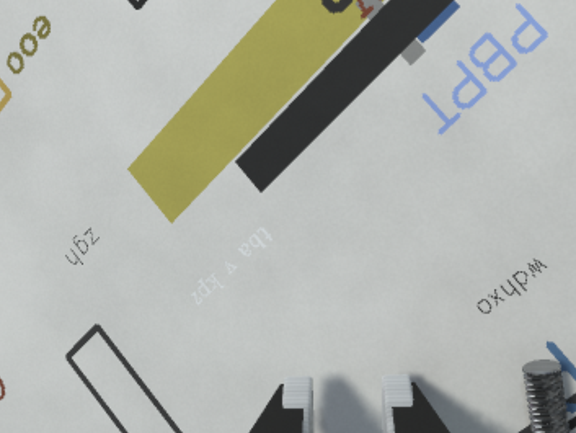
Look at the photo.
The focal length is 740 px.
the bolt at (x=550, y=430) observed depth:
5.9 inches
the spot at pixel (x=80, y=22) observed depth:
7.5 inches
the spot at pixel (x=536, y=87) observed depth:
5.8 inches
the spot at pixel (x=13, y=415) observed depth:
8.8 inches
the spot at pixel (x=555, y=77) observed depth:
5.7 inches
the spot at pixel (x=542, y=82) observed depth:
5.8 inches
